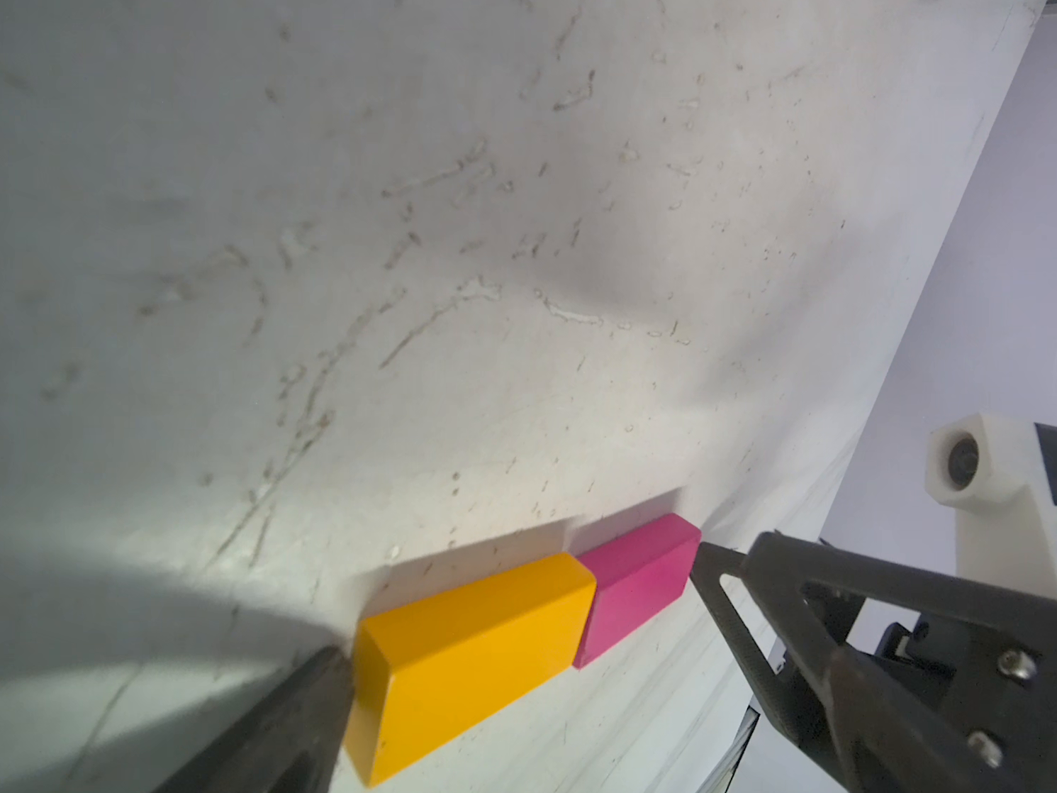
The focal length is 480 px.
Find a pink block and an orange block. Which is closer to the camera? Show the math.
Pink block: pixel (639, 565), depth ≈ 15.2 cm
Orange block: pixel (456, 654), depth ≈ 10.0 cm
Comparison: 10.0 < 15.2
Closer to the camera: orange block
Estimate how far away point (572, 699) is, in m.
0.184
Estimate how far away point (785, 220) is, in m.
0.173
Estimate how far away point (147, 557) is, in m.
0.067
